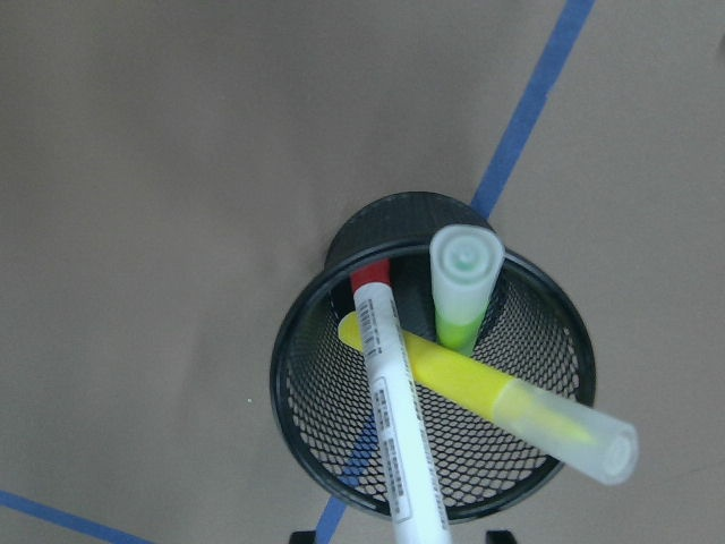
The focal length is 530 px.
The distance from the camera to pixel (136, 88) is 217 mm.
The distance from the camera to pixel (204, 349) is 252 mm.
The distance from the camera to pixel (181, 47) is 211 mm.
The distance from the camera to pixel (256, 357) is 251 mm.
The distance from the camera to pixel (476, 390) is 159 mm.
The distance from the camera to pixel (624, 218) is 223 mm.
